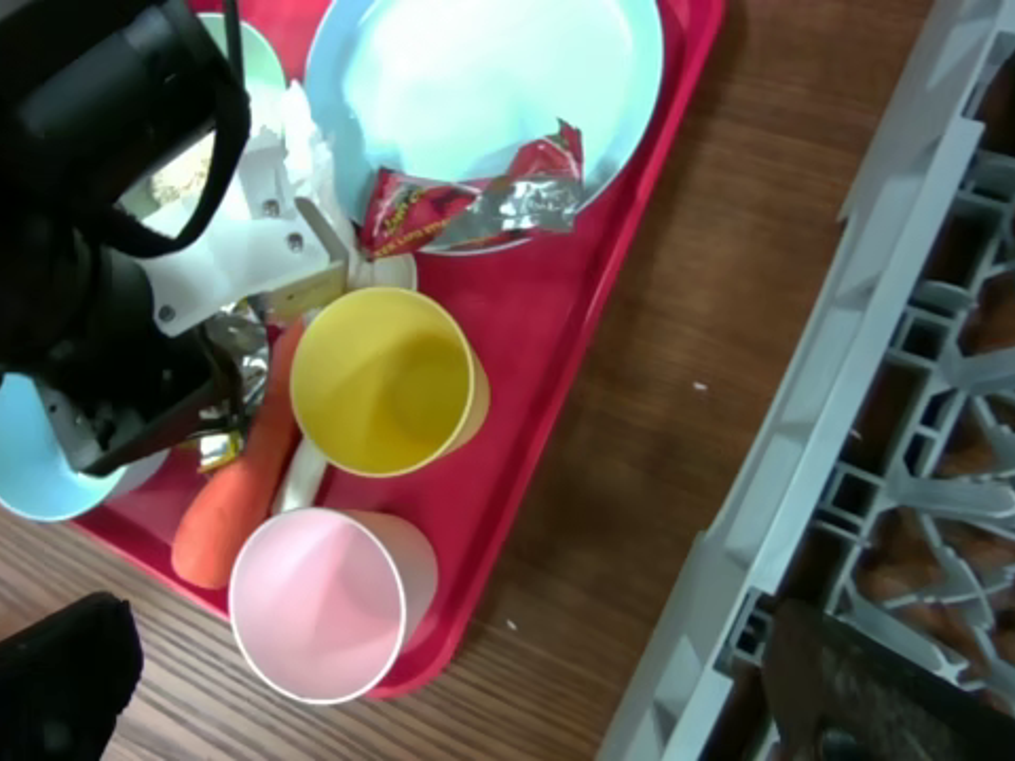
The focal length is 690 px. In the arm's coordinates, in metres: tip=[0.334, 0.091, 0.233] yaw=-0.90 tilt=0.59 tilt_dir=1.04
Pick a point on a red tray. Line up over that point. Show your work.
Red tray: at (523, 294)
Where the gripper would land: (566, 509)
Offset right in the picture: about -0.019 m
Offset up in the picture: about 0.106 m
Picture right, in the arm's axes = (cos(yaw), sin(yaw)) = (cos(-0.90), sin(-0.90)) = (0.622, -0.783)
Picture up, in the arm's axes = (-sin(yaw), cos(yaw)) = (0.783, 0.622)
Move = offset right * picture right + offset up * picture up = -0.019 * (0.622, -0.783) + 0.106 * (0.783, 0.622) = (0.071, 0.081) m
New position = tip + move = (0.334, 0.091) + (0.071, 0.081) = (0.405, 0.172) m
Length of the move = sqrt(0.071^2 + 0.081^2) = 0.108 m
Lined up to begin with (within 0.02 m)? 0.108 >= 0.02, so no
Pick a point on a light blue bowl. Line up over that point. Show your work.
Light blue bowl: at (43, 493)
Where the gripper would land: (566, 509)
Offset right in the picture: about -0.285 m
Offset up in the picture: about 0.004 m
Picture right, in the arm's axes = (cos(yaw), sin(yaw)) = (cos(-0.90), sin(-0.90)) = (0.622, -0.783)
Picture up, in the arm's axes = (-sin(yaw), cos(yaw)) = (0.783, 0.622)
Move = offset right * picture right + offset up * picture up = -0.285 * (0.622, -0.783) + 0.004 * (0.783, 0.622) = (-0.174, 0.226) m
New position = tip + move = (0.334, 0.091) + (-0.174, 0.226) = (0.160, 0.317) m
Length of the move = sqrt((-0.174)^2 + 0.226^2) = 0.285 m
Lined up to begin with (within 0.02 m)? 0.285 >= 0.02, so no
